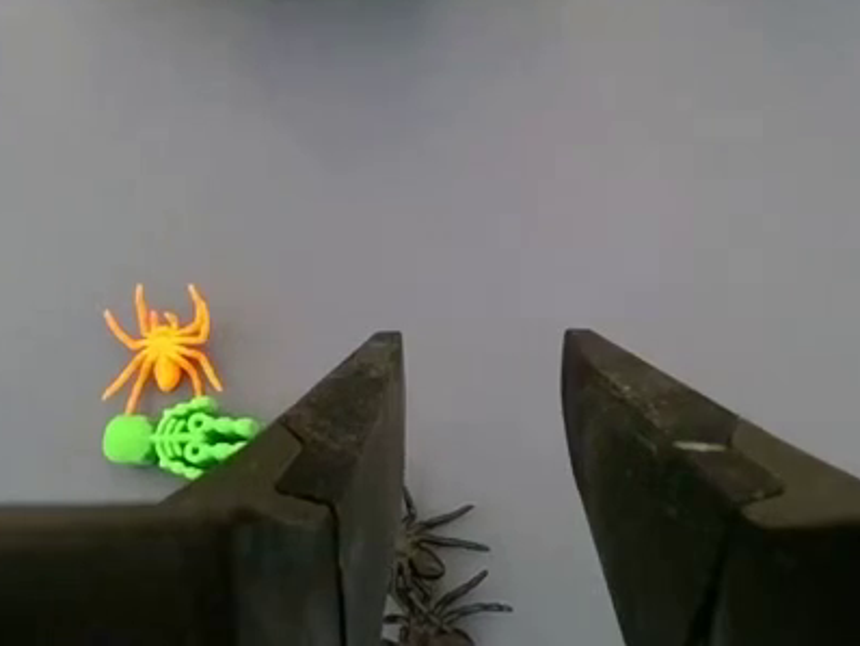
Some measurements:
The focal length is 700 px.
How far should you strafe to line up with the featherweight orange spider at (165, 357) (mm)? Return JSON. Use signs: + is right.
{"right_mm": -72}
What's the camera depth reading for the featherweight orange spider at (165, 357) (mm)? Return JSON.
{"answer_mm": 173}
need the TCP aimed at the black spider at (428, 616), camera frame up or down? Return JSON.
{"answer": "down"}
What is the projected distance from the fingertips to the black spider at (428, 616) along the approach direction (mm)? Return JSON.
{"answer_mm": 16}
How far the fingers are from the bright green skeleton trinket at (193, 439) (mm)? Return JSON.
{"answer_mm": 83}
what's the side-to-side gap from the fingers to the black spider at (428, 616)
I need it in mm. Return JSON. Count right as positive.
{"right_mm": -7}
